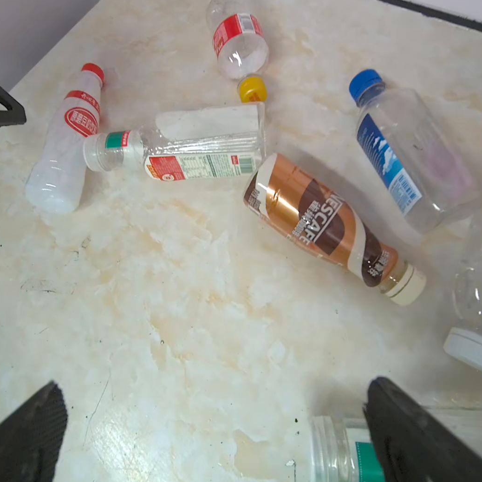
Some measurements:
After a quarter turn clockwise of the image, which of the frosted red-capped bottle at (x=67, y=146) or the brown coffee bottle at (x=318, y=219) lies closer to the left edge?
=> the brown coffee bottle
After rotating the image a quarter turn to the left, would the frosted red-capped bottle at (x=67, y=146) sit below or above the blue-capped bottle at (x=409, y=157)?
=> below
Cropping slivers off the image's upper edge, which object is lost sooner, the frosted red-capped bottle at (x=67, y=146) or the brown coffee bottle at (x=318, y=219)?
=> the frosted red-capped bottle
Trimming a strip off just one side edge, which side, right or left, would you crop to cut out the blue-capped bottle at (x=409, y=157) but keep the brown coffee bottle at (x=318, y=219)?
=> right
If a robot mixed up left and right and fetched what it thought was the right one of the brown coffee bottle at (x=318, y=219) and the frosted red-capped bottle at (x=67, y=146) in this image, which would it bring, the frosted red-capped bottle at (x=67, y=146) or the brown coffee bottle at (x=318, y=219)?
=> the frosted red-capped bottle
